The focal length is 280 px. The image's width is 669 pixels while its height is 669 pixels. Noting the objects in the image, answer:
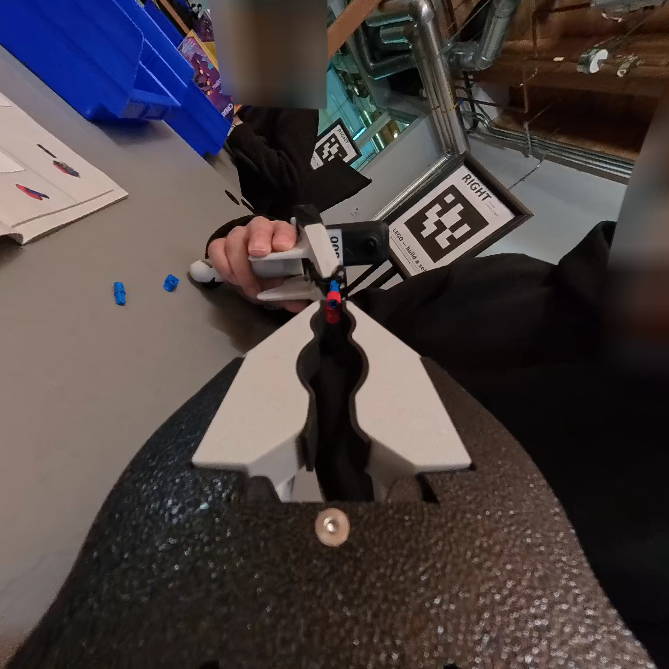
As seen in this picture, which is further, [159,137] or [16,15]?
[159,137]

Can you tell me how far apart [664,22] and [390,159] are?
94.21 inches

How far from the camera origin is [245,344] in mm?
268

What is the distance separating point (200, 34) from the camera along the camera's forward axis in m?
0.57

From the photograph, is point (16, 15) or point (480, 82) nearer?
point (16, 15)

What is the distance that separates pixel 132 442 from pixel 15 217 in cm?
14.2

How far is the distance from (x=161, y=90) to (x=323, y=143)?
153.8 centimetres

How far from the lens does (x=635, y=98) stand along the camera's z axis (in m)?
2.29

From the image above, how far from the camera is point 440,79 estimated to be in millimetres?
2937

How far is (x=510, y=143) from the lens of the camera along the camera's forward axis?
3.25 meters

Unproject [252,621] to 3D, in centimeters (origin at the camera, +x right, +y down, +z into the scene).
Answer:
(-1.2, 4.1, 4.0)

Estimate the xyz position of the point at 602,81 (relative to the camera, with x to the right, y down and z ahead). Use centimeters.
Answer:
(199.6, -188.7, 208.9)

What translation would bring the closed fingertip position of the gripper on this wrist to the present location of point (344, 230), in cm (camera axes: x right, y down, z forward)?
(1.1, -9.6, 14.5)

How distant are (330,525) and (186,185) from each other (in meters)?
0.47

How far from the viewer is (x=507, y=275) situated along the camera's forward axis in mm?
353

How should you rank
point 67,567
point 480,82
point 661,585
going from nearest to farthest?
1. point 67,567
2. point 661,585
3. point 480,82

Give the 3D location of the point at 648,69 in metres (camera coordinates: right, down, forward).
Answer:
(2.058, -1.740, 1.841)

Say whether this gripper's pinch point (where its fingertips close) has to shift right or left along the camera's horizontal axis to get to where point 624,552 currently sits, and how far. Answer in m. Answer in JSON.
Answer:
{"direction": "right", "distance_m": 0.191}

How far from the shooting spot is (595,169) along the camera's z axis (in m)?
2.51

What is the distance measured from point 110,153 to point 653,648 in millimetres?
568

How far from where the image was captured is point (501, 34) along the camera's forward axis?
7.500 feet

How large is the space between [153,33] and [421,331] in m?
0.55

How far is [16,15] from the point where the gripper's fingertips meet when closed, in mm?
384

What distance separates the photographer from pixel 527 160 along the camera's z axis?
3.16 meters

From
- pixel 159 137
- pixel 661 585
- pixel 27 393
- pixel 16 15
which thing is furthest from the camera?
pixel 159 137

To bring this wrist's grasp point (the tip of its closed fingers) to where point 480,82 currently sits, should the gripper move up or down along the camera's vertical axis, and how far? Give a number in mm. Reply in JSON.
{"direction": "up", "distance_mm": 3003}

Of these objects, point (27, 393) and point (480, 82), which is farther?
point (480, 82)
